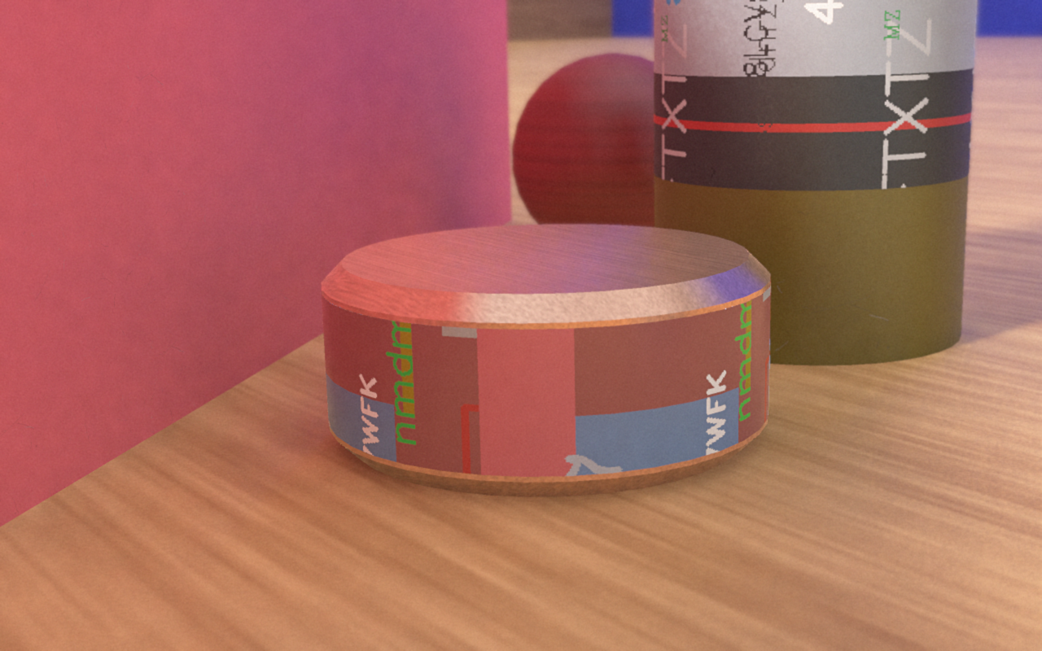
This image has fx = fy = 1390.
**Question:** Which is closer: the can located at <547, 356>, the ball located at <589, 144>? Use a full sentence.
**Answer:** From the camera's viewpoint, the closer of the can located at <547, 356> and the ball located at <589, 144> is the can.

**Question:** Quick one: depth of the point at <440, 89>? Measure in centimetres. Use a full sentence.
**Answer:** From where the picture was taken, the point at <440, 89> is about 45.4 centimetres away.

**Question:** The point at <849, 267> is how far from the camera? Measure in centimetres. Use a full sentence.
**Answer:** From where the picture was taken, the point at <849, 267> is about 31.1 centimetres away.

